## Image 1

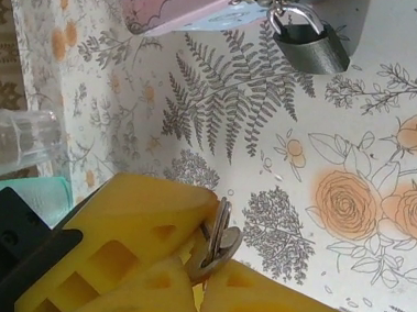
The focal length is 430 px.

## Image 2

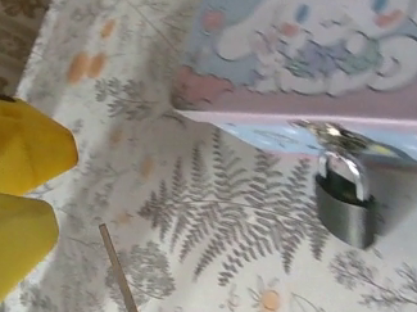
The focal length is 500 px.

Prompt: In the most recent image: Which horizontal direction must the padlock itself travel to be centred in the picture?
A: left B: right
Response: A

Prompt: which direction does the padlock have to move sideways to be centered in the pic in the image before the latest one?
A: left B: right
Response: A

